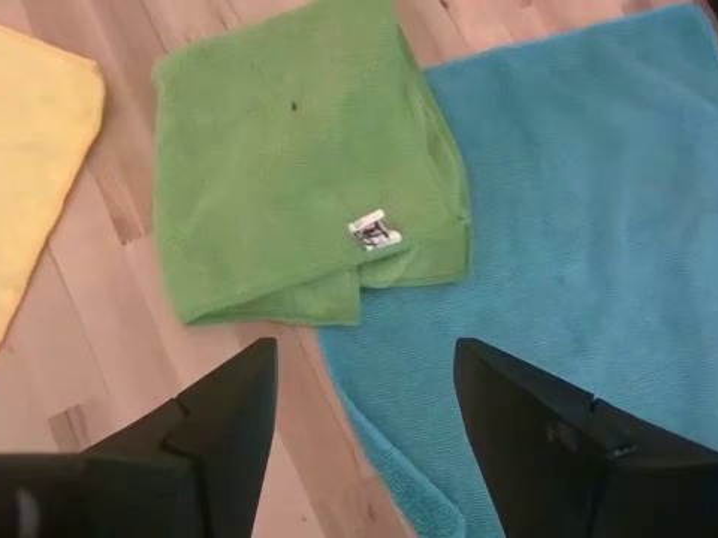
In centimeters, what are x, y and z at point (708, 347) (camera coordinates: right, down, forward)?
(20.4, 4.6, 29.9)

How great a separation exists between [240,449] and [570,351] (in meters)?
0.267

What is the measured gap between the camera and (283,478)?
287 millimetres

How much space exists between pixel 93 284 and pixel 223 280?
96 millimetres

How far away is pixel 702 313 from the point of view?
0.987 ft

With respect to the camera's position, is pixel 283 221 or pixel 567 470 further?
pixel 283 221

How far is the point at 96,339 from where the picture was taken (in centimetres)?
29.4

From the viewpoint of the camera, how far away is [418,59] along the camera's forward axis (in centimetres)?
31.6

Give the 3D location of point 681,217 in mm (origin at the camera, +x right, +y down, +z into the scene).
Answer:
(193, -31, 307)

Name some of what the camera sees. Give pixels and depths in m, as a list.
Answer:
- green towel (287, 165): 0.278 m
- teal towel (590, 224): 0.306 m

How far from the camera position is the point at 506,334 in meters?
0.298

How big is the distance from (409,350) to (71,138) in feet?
0.839

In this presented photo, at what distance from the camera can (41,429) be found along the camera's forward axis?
0.287m

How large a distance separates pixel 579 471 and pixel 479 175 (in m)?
0.261

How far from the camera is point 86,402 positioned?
0.949ft

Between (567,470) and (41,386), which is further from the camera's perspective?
(41,386)

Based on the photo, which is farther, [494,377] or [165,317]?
[165,317]

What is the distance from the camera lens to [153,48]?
314 millimetres
